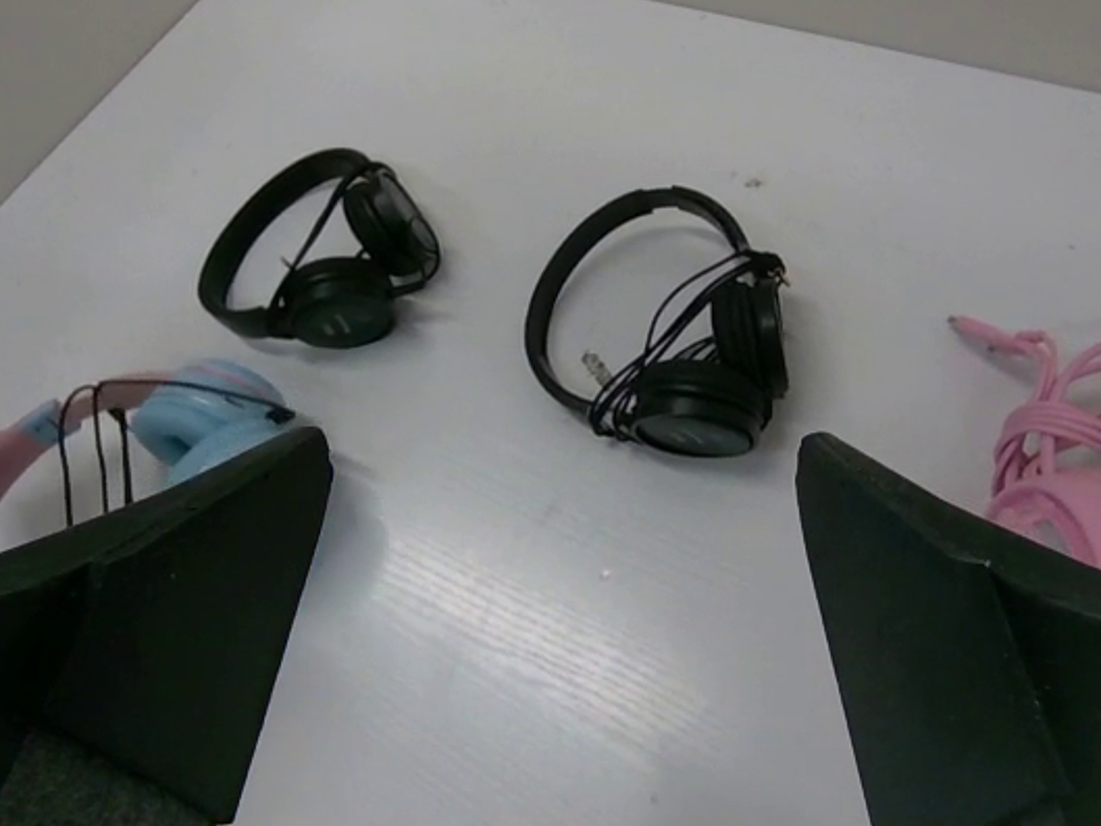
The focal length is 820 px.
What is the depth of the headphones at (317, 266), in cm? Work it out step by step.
Actual size ≈ 13.3 cm
Edges: (261, 336), (393, 173)
Size in pixels = √((393 − 261)² + (336 − 173)²) = 210 px
Depth = focal length × actual size / size in pixels = 820 × 13.3 / 210 = 51.9 cm
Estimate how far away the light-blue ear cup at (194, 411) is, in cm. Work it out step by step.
Actual size ≈ 8.1 cm
Edges: (135, 431), (273, 385)
Size in pixels = √((273 − 135)² + (431 − 385)²) = 145 px
Depth = focal length × actual size / size in pixels = 820 × 8.1 / 145 = 45.8 cm
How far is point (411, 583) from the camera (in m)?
0.451
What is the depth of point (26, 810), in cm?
7.4
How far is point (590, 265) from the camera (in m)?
0.534
